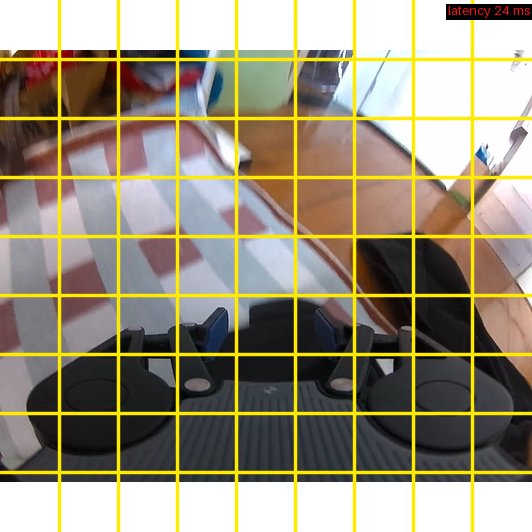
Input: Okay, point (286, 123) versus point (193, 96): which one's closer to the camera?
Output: Point (193, 96) is nearer the lens.
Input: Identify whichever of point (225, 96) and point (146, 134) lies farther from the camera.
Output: That would be point (225, 96).
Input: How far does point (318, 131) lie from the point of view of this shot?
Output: 32.1 inches or so.
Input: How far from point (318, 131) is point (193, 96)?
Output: ~22.2 inches
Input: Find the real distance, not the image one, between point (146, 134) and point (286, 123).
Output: The distance is about 21.1 inches.
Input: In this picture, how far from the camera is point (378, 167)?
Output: Looks like 33.3 inches.
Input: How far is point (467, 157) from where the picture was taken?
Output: Roughly 35.7 inches.
